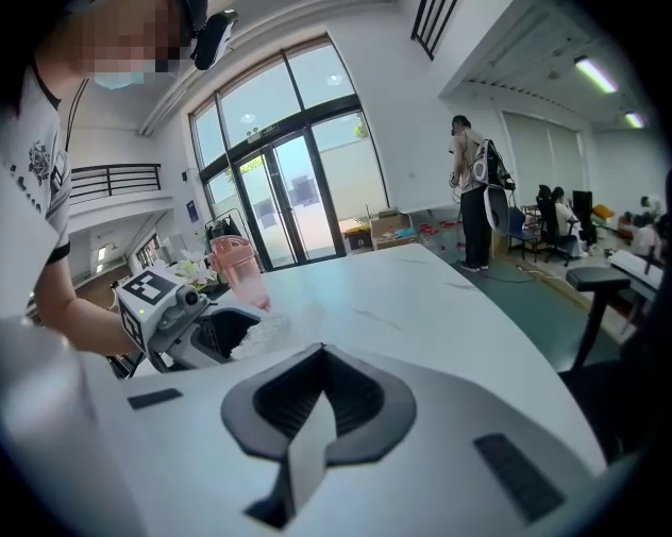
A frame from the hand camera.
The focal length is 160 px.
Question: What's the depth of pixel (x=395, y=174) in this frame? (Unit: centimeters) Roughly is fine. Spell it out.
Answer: One hundred ninety-nine centimetres

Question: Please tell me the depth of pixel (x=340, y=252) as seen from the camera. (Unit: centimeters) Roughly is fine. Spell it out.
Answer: Two hundred eighty-two centimetres

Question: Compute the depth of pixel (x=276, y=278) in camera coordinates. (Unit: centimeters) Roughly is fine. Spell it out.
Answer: Fifty-five centimetres

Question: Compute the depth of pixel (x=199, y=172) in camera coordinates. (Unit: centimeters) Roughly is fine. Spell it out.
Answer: Two hundred forty-three centimetres

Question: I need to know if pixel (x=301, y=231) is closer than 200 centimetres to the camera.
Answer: No

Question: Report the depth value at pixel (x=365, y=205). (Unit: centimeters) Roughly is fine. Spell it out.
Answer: Two hundred forty-eight centimetres

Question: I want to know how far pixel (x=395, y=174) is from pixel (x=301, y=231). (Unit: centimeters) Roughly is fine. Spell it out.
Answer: One hundred seventy-seven centimetres

